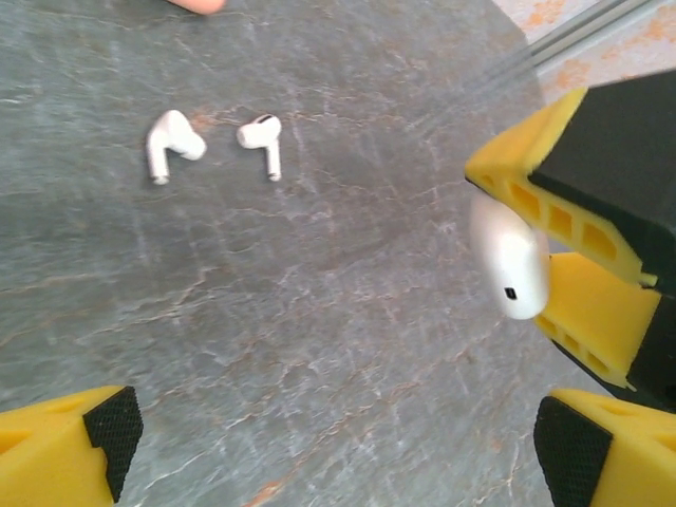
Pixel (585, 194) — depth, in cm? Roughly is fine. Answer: 10 centimeters
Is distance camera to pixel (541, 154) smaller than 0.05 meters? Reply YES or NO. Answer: NO
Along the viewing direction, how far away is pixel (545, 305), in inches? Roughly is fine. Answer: 7 inches
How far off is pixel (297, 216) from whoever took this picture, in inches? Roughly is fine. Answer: 9 inches
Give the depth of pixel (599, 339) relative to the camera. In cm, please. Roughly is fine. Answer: 15 centimeters
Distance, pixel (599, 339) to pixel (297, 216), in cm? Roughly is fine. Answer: 15 centimeters
